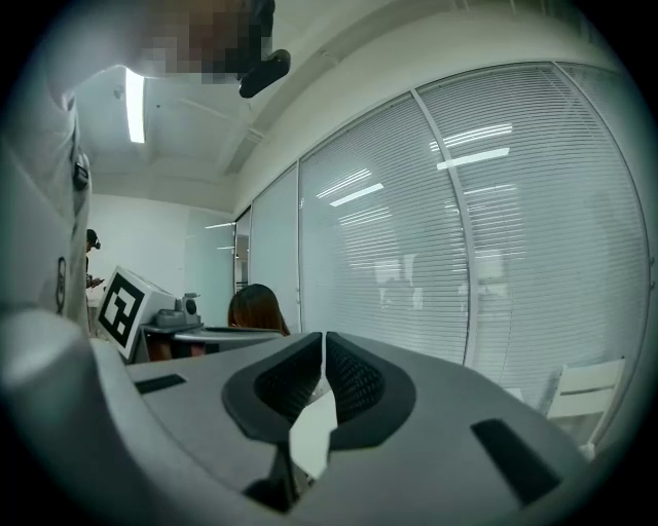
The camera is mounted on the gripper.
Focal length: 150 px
### Find the distance between the spot at column 320, row 205 and the spot at column 422, row 299. Give it in cm. Number only.
93.5

### Taking depth into account, what's the distance between the spot at column 413, row 243 and the spot at column 250, row 140, in cm? Number only.
322.1

### Give me the depth of the spot at column 432, row 180. Give it in cm. Number only.
63.6

### Quick one: the spot at column 250, row 140 or the spot at column 445, row 156, which is farther out from the camera?
spot at column 250, row 140

### camera to the spot at column 320, row 205 distance pls
Give it in cm. Number only.
115.8

### How distant is the spot at column 312, row 294 from the spot at column 432, row 180, in cm? Number only.
106.2

